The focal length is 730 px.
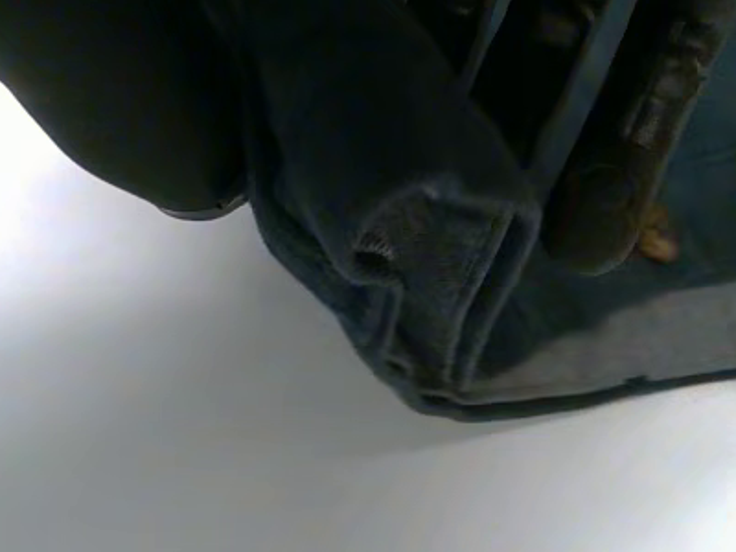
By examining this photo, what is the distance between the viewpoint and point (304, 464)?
0.657 ft

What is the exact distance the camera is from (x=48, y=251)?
0.663 feet

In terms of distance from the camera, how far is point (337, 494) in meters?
0.200

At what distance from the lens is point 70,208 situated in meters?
0.207

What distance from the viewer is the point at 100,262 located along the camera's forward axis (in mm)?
204

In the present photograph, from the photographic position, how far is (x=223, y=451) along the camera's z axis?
0.646 feet

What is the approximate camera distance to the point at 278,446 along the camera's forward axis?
0.657 ft
